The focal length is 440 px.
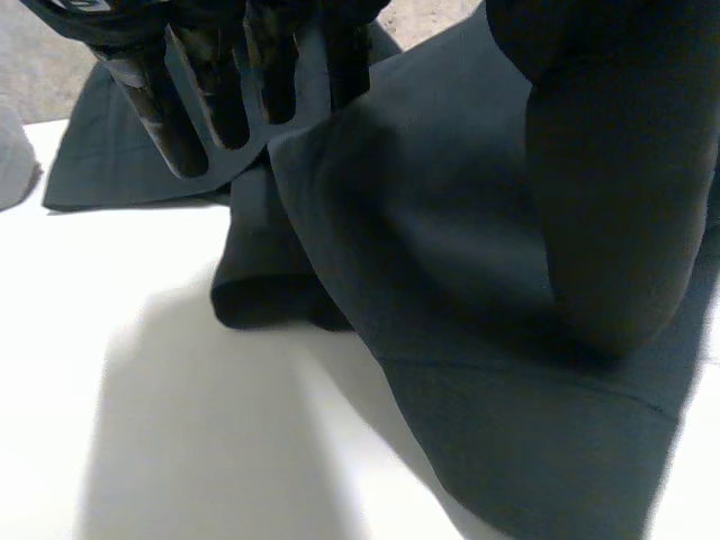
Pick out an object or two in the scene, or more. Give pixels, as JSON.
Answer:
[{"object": "cloth", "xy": [450, 293]}]

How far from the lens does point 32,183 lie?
1.047ft

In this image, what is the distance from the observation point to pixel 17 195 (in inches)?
11.76

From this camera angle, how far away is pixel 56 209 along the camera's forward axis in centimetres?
28.4

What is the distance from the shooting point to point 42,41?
0.55 m

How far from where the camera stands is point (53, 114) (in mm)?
588
